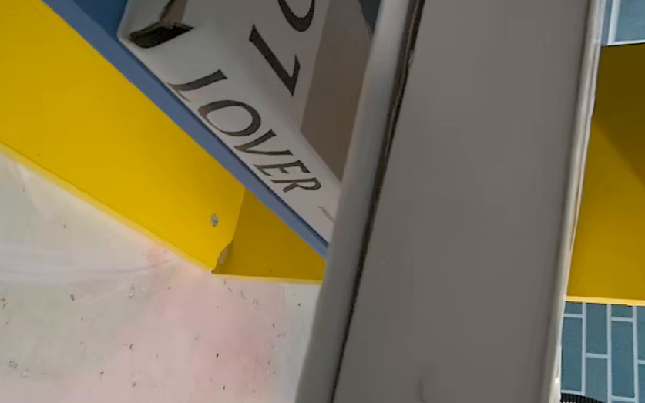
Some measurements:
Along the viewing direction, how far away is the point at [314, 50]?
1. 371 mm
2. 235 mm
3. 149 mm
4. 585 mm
2. 235 mm

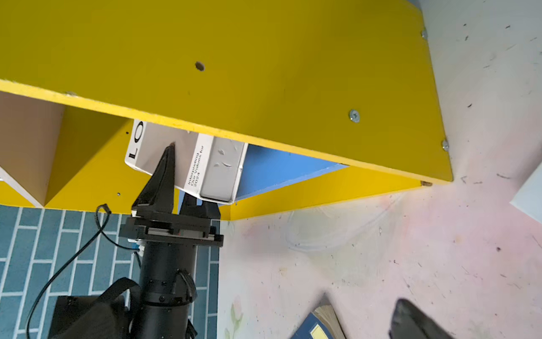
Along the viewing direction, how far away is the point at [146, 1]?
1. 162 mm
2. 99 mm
1. 162 mm

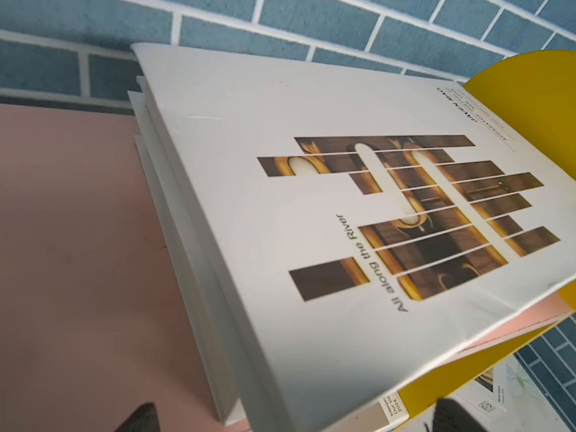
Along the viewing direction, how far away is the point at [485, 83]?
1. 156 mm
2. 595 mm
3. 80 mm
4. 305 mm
4. 305 mm

